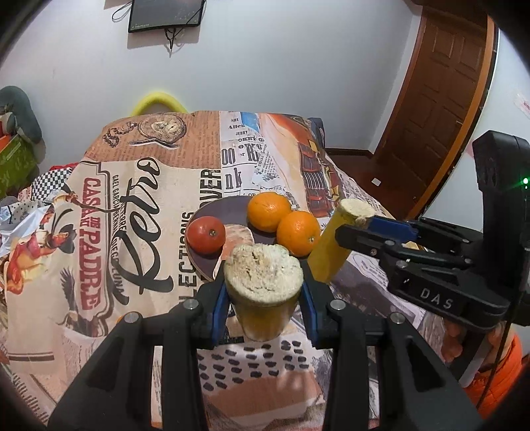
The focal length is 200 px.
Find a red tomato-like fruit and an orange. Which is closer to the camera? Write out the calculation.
Red tomato-like fruit: at (205, 232), depth ≈ 23.0 cm
Orange: at (267, 208), depth ≈ 29.0 cm
Comparison: 23.0 < 29.0
Answer: red tomato-like fruit
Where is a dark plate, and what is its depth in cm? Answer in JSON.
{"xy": [231, 210], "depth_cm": 32.4}
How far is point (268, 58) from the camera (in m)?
1.018
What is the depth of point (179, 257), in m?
0.249
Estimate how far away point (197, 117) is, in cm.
51.8
